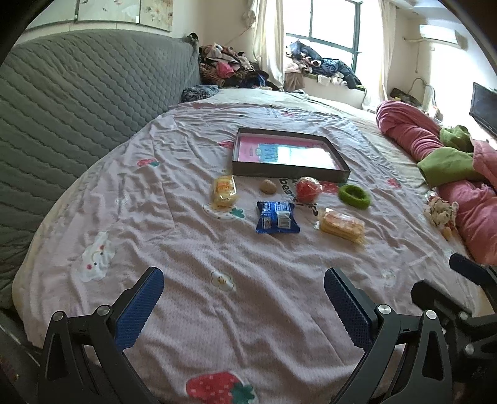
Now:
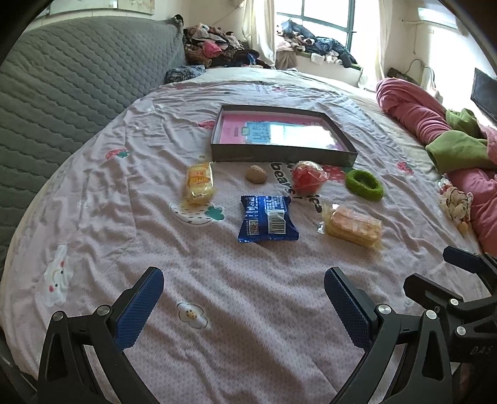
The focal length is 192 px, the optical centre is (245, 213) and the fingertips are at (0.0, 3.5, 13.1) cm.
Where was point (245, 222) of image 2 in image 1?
[261, 219]
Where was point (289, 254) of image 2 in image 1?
[292, 243]
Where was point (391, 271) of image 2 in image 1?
[373, 259]
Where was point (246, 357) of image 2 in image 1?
[261, 312]
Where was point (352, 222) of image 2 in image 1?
[340, 221]
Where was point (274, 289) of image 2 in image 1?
[282, 263]
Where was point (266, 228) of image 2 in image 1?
[276, 224]
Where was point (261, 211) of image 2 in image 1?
[272, 212]
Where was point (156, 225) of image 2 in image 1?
[192, 219]
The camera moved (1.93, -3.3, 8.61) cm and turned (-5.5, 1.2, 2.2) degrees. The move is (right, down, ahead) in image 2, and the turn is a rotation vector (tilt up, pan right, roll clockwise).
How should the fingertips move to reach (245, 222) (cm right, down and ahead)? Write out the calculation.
Match in image 1: (261, 219)
Lens distortion: small
Without the rotation = (261, 219) rotated by (5.5, -1.2, -2.2) degrees = (257, 200)
Disparity in y = 200 − 222 = -22 px
Pixels from centre = 200 − 213 = -13 px
Depth = (focal length × move down − pixels from centre × move ahead) / disparity = (192 × (-3.3) − (-13) × 8.61) / (-22) = (-633.6 − (-111.93)) / (-22) = -521.67 / (-22) = 23.7 cm
Right of the camera = (x − centre x) × depth / focal length = (245 − 245) × 23.7 / 192 = 0.0 cm
Down from the camera = (y − centre y) × depth / focal length = (222 − 213) × 23.7 / 192 = 1.1 cm
Offset = (right, down, depth) − fingertips = (0.0, 1.1, 23.7) − (0.0, 3.5, 13.1) = (0.0, -2.4, 10.6) cm
If I closed now, would that point be between the fingertips? no
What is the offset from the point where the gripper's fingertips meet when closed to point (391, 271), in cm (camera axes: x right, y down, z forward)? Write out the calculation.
Match in image 1: (373, 259)
Lens distortion: too large to triangulate
Depth by eye ≈ 19.2 cm
Right of the camera ≈ 19.4 cm
Down from the camera ≈ 7.8 cm
Offset = (right, down, depth) − fingertips = (19.4, 7.8, 19.2) − (0.0, 3.5, 13.1) = (19.4, 4.3, 6.1) cm
If I closed now, would that point be between the fingertips? no
